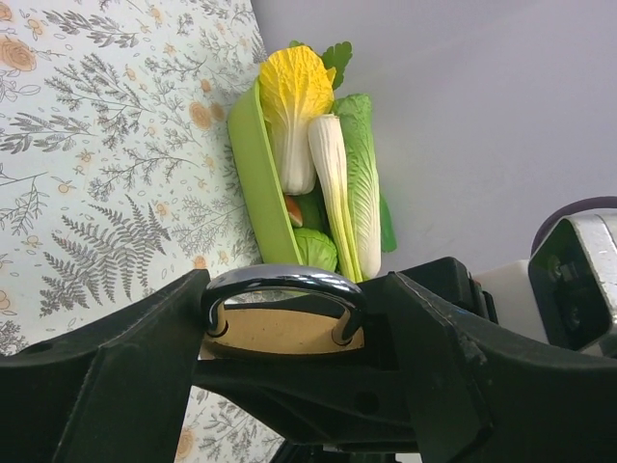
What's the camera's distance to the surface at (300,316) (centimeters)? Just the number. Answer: 15.6
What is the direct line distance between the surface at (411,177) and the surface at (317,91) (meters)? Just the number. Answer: 0.272
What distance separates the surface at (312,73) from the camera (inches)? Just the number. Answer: 20.3
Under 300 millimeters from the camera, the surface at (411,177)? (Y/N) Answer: N
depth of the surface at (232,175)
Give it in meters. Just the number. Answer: 0.558
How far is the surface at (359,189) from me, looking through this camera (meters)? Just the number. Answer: 0.576
